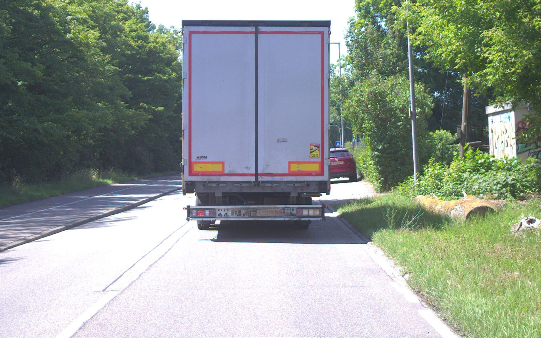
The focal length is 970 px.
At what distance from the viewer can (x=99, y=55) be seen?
52.0m

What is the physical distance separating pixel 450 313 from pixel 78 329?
130 inches

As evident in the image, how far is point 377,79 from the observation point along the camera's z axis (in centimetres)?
3309

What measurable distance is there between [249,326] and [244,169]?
25.9 feet

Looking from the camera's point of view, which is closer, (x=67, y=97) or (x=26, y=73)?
(x=26, y=73)

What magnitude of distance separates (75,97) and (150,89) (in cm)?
1567

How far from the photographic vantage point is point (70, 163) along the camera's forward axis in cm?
5618

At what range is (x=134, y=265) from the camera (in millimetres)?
13304

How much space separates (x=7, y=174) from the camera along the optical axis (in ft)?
141

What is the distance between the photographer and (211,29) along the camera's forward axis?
16027mm

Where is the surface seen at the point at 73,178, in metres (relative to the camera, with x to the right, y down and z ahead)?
(-10.65, 0.70, 52.75)

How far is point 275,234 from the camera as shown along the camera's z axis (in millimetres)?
18013

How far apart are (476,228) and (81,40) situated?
3320 centimetres

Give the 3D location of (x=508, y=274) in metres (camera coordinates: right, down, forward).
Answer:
(2.44, 1.10, 9.84)

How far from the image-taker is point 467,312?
325 inches

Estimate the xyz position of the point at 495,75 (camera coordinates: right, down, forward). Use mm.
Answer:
(4219, -1672, 17932)

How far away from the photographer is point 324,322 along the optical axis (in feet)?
28.2

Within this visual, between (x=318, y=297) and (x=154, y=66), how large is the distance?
62.4m

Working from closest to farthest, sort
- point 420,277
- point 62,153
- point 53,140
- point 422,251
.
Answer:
point 420,277 < point 422,251 < point 53,140 < point 62,153

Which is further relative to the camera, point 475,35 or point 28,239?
point 28,239

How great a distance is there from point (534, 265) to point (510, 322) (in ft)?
9.68

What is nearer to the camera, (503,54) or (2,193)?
(503,54)

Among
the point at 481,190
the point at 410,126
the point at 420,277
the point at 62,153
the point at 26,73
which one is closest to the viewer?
the point at 420,277
